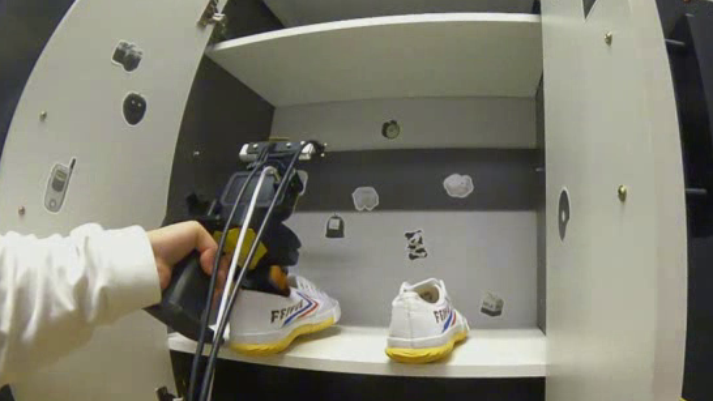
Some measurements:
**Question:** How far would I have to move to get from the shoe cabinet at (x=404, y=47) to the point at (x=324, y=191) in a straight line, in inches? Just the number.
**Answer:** 12.9

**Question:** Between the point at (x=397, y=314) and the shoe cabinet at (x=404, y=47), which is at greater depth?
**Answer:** shoe cabinet at (x=404, y=47)

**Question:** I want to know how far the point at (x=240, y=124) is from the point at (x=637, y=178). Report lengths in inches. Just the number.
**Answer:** 25.8

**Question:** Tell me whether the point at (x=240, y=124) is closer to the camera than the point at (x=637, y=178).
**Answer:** no

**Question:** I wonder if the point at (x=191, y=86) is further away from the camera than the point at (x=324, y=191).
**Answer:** no

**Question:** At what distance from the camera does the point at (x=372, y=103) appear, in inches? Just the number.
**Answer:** 30.3

